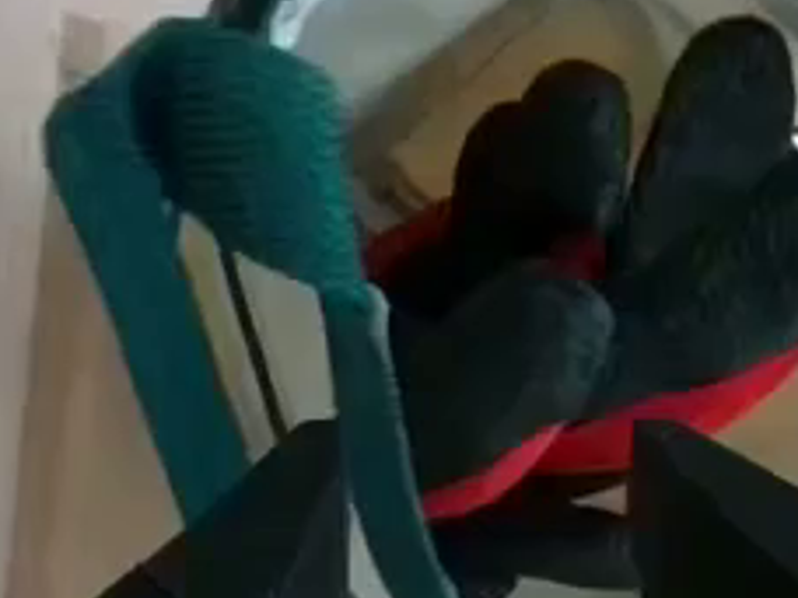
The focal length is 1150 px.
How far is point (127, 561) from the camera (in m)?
0.27
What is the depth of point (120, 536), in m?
0.27
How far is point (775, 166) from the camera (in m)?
0.19
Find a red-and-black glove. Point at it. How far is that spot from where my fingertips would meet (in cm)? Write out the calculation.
Where the fingertips would meet: pixel (515, 481), depth ≈ 10.9 cm
Red-and-black glove: pixel (638, 239), depth ≈ 18.0 cm
Forward = object depth - fingertip depth = 18.0 - 10.9 = 7.1 cm
Right of the fingertips ≈ 2.6 cm
Down from the fingertips ≈ -2.6 cm
Straight-line distance = √(forward² + right² + down²) = √(7.1² + 2.6² + (-2.6)²) = 8.0 cm
